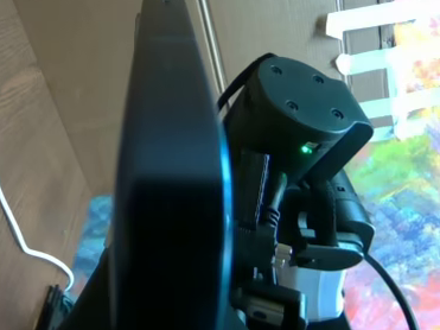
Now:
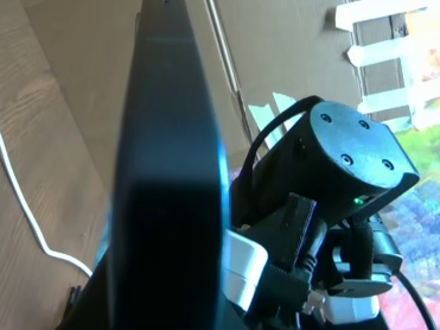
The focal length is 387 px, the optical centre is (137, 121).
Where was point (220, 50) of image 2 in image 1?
[209, 51]
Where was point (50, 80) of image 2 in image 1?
[36, 73]
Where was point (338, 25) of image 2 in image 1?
[328, 33]
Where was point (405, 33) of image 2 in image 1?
[392, 44]
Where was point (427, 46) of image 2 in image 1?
[413, 58]
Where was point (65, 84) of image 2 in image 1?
[51, 78]
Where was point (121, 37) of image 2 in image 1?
[110, 33]
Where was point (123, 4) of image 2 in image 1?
out of view
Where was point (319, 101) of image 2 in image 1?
moved
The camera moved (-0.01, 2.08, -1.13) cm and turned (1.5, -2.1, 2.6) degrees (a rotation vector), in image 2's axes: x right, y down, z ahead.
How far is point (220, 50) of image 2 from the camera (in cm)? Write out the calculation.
Same point in image 1: (209, 51)
Lens distortion: small
With the camera's turn undone = (209, 51) rotated by (-1.5, 2.1, -2.6) degrees = (220, 57)
Parallax in y = 57 - 50 = 7 px, too small to triangulate
Depth by eye ~ 97.5 cm
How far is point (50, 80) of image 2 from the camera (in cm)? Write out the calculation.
Same point in image 1: (36, 73)
Lens distortion: small
With the camera's turn undone = (36, 73) rotated by (-1.5, 2.1, -2.6) degrees = (49, 88)
Parallax in y = 88 - 80 = 8 px, too small to triangulate
Depth by eye ~ 98.9 cm
